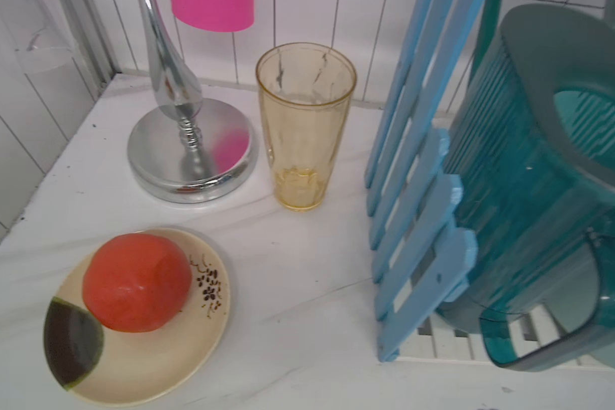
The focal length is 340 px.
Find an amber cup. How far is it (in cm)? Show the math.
Location: (305, 130)
Edge pixels: (260, 115), (341, 137)
Size in the image = sqrt((341 - 260)^2 + (137 - 115)^2) = 84 px
Real size ≈ 7.1 cm
Depth = focal length * real size / size in the image = 340 * 7.1 / 84 = 28.7 cm
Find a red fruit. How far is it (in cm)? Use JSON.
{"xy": [136, 281], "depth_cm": 25.0}
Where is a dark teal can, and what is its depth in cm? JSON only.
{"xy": [558, 183], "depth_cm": 16.3}
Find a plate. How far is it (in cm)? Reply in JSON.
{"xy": [155, 360], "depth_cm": 27.9}
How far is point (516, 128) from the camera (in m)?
0.185
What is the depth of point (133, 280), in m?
0.250
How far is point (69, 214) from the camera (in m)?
0.355
